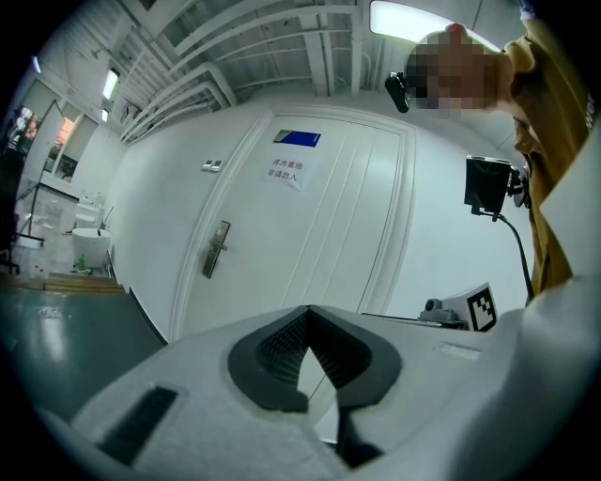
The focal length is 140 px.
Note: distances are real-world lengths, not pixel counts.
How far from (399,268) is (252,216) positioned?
77.3cm

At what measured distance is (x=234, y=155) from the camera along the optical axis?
832 millimetres

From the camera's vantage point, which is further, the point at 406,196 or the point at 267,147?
the point at 267,147

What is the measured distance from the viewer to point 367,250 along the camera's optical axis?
0.599m

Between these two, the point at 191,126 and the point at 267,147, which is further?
the point at 191,126

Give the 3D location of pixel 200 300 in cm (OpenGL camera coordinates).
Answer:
(-60.0, -35.9, -69.7)

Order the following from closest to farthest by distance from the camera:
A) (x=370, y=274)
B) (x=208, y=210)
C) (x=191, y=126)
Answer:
1. (x=370, y=274)
2. (x=208, y=210)
3. (x=191, y=126)

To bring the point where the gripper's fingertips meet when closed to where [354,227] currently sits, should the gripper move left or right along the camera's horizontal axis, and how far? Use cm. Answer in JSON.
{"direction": "right", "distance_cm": 23.4}

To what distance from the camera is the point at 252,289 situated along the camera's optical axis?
0.656 metres

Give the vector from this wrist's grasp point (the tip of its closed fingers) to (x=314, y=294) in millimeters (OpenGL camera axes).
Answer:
(46, -190, -492)

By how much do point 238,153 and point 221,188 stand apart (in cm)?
27.6

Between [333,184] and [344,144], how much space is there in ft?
0.973

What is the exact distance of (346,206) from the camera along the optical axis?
654mm

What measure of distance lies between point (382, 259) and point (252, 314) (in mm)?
668

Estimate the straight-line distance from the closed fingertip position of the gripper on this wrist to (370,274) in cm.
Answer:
56.1

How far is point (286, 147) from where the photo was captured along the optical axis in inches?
31.22

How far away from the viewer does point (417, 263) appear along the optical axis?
21.58 inches

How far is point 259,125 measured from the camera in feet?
2.847

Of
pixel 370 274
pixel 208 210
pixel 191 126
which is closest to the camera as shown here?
pixel 370 274

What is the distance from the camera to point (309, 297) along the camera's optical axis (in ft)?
1.978

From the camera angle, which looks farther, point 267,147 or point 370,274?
point 267,147

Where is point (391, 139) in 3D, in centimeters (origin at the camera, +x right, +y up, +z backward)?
(54.9, 61.8, -68.0)

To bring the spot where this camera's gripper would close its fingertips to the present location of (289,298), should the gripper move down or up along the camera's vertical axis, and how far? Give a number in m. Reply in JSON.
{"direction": "down", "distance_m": 0.214}

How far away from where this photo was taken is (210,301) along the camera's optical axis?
684mm

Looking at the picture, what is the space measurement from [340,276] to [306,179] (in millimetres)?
517

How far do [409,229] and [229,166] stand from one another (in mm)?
1111

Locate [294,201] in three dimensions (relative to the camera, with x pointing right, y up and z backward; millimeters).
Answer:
(-39, 195, -708)
